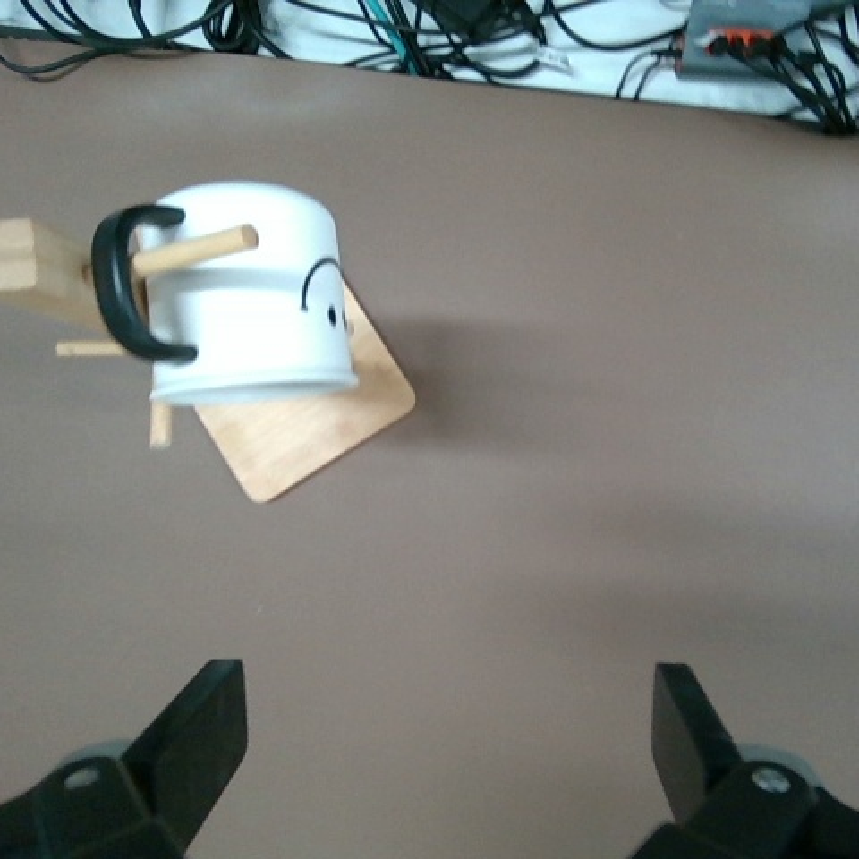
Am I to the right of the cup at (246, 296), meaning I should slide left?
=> yes
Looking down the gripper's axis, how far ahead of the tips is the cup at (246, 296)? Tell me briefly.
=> Approx. 13.7 centimetres.
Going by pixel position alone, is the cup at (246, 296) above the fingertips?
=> Yes.
